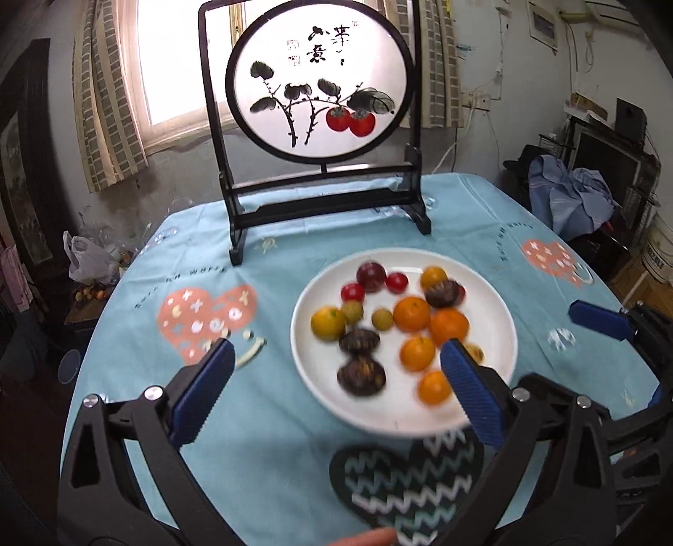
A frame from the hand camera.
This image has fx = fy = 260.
Measured from the camera, the closer of the white plate at (501, 336) and the surface at (348, 466) is the surface at (348, 466).
Along the camera's viewing axis, the yellow-orange citrus at (327, 322) is 26.3 cm out.
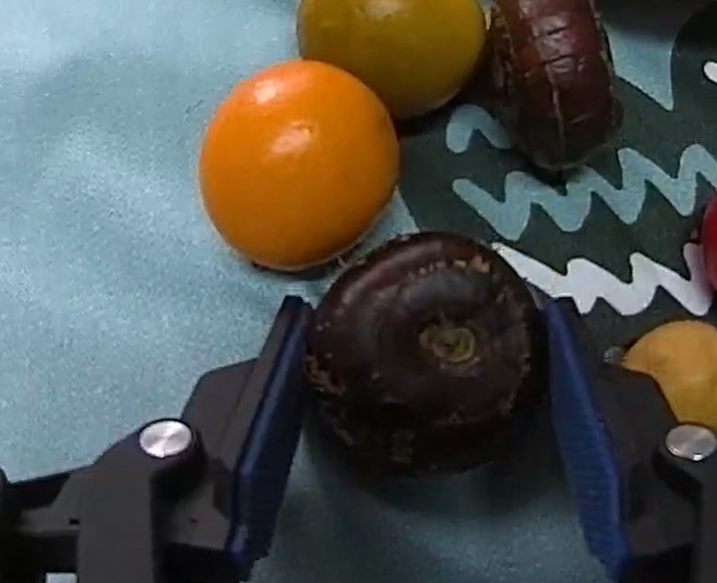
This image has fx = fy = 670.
Measured from the camera, the closer of the surface at (413, 250) and the surface at (518, 242) is the surface at (413, 250).
Along the camera's viewing axis, the surface at (475, 282) is 11.5 cm out.
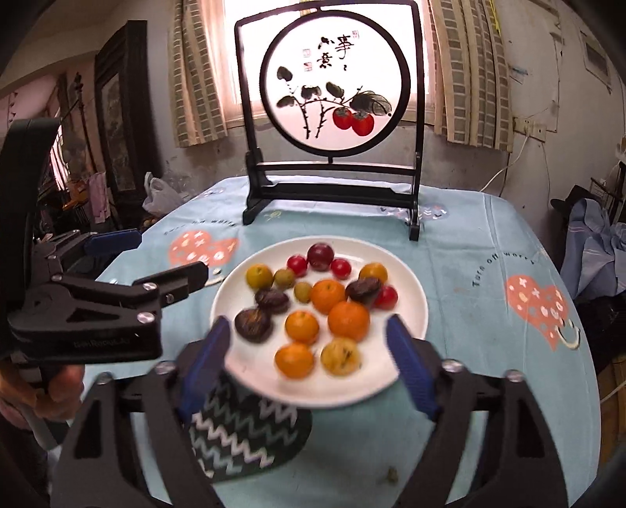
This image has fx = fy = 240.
Measured from the camera, the closer of the dark wrinkled fruit at (363, 289) and the zigzag-patterned mat at (243, 438) is the zigzag-patterned mat.
Along the camera's viewing axis, the counter at (489, 274) is 29.6 cm out.
